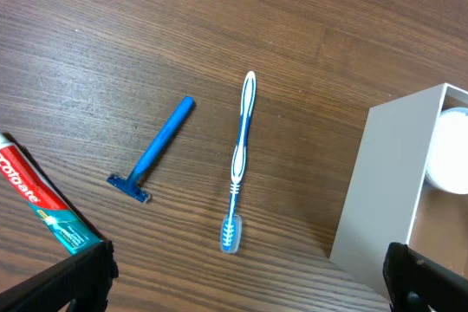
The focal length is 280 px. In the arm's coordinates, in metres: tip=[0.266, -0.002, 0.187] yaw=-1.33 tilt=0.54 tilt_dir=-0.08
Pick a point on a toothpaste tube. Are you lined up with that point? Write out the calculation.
Toothpaste tube: pixel (72, 232)
Spot straight below the gripper: (213, 199)
Offset right in the picture ≈ -0.127 m
Offset up in the picture ≈ -0.028 m
Picture right, in the arm's axes = (cos(yaw), sin(yaw)) = (cos(-1.33), sin(-1.33)) = (0.238, -0.971)
Picture up, in the arm's axes = (-sin(yaw), cos(yaw)) = (0.971, 0.238)
Move = offset right * picture right + offset up * picture up = -0.127 * (0.238, -0.971) + (-0.028) * (0.971, 0.238) = (-0.057, 0.117) m
Target = tip + move = (0.266, -0.002) + (-0.057, 0.117) = (0.209, 0.115) m
Length of the move = sqrt((-0.057)^2 + 0.117^2) = 0.130 m
Lined up (within 0.02 m)? 0.130 >= 0.02, so no
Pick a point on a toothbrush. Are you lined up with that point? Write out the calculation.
Toothbrush: pixel (231, 224)
Spot straight below the gripper: (213, 199)
Offset right in the picture ≈ 0.017 m
Offset up in the picture ≈ -0.023 m
Picture right, in the arm's axes = (cos(yaw), sin(yaw)) = (cos(-1.33), sin(-1.33)) = (0.238, -0.971)
Picture up, in the arm's axes = (-sin(yaw), cos(yaw)) = (0.971, 0.238)
Move = offset right * picture right + offset up * picture up = 0.017 * (0.238, -0.971) + (-0.023) * (0.971, 0.238) = (-0.018, -0.022) m
Target = tip + move = (0.266, -0.002) + (-0.018, -0.022) = (0.248, -0.024) m
Length of the move = sqrt((-0.018)^2 + (-0.022)^2) = 0.028 m
Lined up (within 0.02 m)? 0.028 >= 0.02, so no
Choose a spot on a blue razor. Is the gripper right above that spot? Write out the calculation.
Blue razor: pixel (124, 185)
Spot straight below the gripper: (213, 199)
Offset right in the picture ≈ -0.085 m
Offset up in the picture ≈ 0.015 m
Picture right, in the arm's axes = (cos(yaw), sin(yaw)) = (cos(-1.33), sin(-1.33)) = (0.238, -0.971)
Picture up, in the arm's axes = (-sin(yaw), cos(yaw)) = (0.971, 0.238)
Move = offset right * picture right + offset up * picture up = -0.085 * (0.238, -0.971) + 0.015 * (0.971, 0.238) = (-0.006, 0.086) m
Target = tip + move = (0.266, -0.002) + (-0.006, 0.086) = (0.260, 0.084) m
Length of the move = sqrt((-0.006)^2 + 0.086^2) = 0.086 m
Lined up (within 0.02 m)? 0.086 >= 0.02, so no
